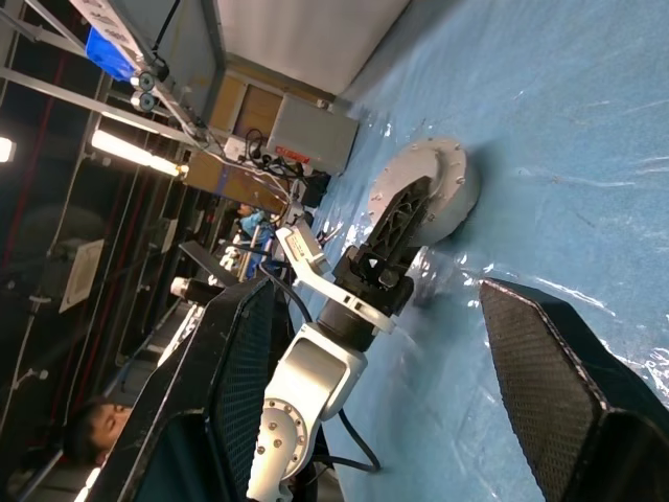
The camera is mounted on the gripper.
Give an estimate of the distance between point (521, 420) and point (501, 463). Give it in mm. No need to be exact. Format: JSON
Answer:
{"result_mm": 150}
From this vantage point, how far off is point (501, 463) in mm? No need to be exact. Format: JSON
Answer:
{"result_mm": 206}
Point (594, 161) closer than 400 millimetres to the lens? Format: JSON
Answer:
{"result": true}
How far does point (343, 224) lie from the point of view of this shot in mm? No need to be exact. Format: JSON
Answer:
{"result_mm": 709}
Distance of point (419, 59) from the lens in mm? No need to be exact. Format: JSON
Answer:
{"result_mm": 572}
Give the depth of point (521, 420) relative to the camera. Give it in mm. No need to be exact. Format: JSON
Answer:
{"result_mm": 83}
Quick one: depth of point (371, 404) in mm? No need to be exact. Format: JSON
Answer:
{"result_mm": 367}
